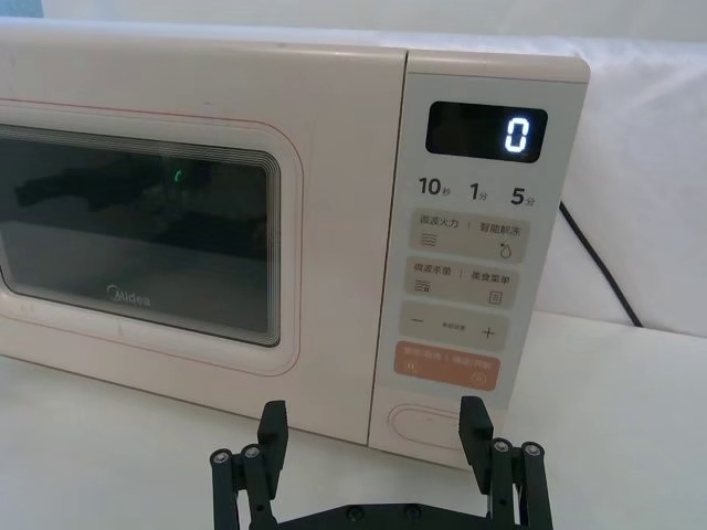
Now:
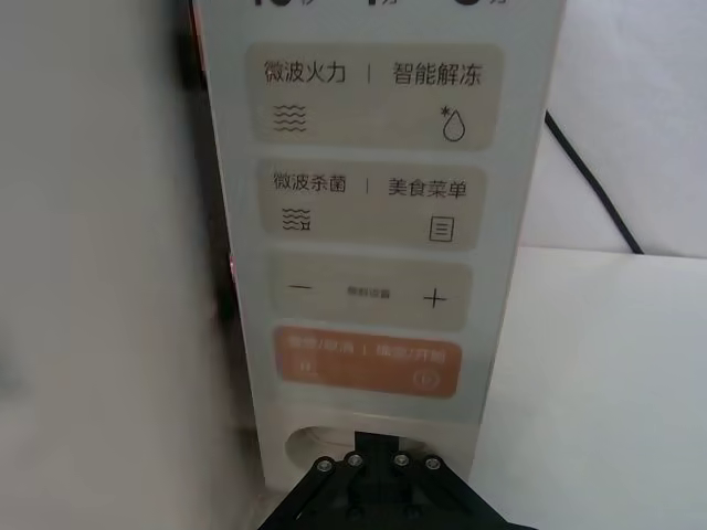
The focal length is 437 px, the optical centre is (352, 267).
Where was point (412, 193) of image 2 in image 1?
[483, 279]
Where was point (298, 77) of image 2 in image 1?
[436, 223]
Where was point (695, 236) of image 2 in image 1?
[684, 317]
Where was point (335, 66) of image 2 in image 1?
[453, 220]
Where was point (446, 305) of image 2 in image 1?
[494, 337]
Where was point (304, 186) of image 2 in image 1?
[429, 270]
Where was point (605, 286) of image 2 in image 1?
[608, 349]
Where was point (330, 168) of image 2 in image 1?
[444, 263]
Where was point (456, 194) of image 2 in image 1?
[504, 282]
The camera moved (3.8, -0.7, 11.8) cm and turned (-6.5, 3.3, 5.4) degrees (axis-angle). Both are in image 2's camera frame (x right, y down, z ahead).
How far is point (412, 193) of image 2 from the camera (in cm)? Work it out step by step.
Same point in image 1: (483, 279)
Lens distortion: small
With the camera's turn undone = (483, 279) rotated by (6.5, -3.3, -5.4) degrees = (455, 218)
Parallax in x = 455 - 412 = 43 px
Pixels from centre = 455 - 352 = 103 px
Depth = (focal length * move right - pixels from centre * move ahead) / parallax = (437 * 3.8 - 103 * 11.8) / 43 = (1660.6 - 1215.4) / 43 = 445.2 / 43 = 10.4 cm
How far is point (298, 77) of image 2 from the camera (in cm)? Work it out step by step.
Same point in image 1: (436, 223)
Lens distortion: small
With the camera's turn undone = (436, 223) rotated by (6.5, -3.3, -5.4) degrees = (405, 166)
Parallax in x = 405 - 298 = 107 px
Pixels from centre = 405 - 352 = 53 px
Depth = (focal length * move right - pixels from centre * move ahead) / parallax = (437 * 3.8 - 53 * 11.8) / 107 = (1660.6 - 625.4) / 107 = 1035.2 / 107 = 9.7 cm
